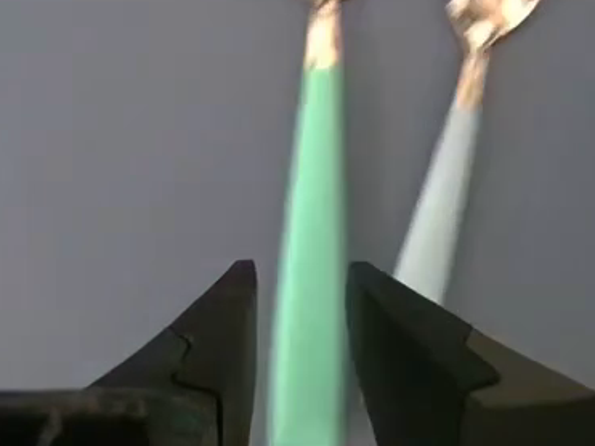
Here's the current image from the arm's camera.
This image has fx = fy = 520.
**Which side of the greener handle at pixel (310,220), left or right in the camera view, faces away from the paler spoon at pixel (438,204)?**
Left

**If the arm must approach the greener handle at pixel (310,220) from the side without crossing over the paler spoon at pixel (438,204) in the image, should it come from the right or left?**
Left

